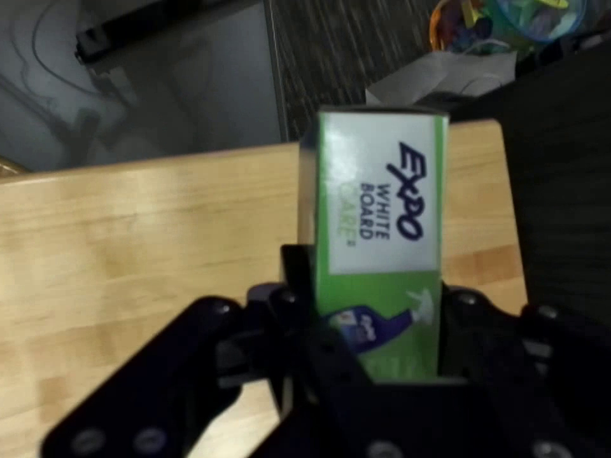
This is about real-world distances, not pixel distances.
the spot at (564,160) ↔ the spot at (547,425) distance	61.8 cm
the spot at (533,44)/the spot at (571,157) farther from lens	the spot at (533,44)
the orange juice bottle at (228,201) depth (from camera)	no orange juice bottle visible
